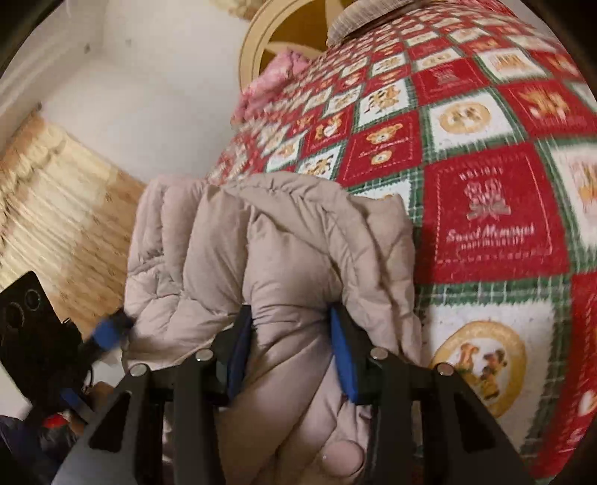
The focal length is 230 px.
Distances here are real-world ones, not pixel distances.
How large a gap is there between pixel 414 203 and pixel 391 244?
69 mm

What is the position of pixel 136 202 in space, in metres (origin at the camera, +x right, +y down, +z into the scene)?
(-1.184, -0.389, 1.401)

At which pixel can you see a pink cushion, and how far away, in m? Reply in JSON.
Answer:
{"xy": [268, 80], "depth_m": 1.000}

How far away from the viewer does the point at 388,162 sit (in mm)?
188

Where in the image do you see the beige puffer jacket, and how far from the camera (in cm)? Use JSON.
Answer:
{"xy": [283, 261], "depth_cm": 10.9}

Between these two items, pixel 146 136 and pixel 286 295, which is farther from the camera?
pixel 146 136

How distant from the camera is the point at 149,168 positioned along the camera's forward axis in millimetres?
1510

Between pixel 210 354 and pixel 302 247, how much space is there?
0.216 ft

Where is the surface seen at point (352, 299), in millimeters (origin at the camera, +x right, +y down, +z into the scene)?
(27, 21, 103)

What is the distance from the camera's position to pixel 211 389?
6.4 centimetres

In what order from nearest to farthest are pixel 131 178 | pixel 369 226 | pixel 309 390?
pixel 309 390 → pixel 369 226 → pixel 131 178

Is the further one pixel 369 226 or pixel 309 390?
pixel 369 226

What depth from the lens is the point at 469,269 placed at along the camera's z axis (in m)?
0.100

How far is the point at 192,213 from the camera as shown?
0.130 metres

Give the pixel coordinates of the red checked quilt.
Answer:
(496, 209)

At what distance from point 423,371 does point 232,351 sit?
7.4 cm

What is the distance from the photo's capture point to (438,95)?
0.173 m

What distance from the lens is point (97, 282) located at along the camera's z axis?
118.0 cm

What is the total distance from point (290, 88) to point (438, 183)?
1016 mm

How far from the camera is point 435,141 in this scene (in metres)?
0.155
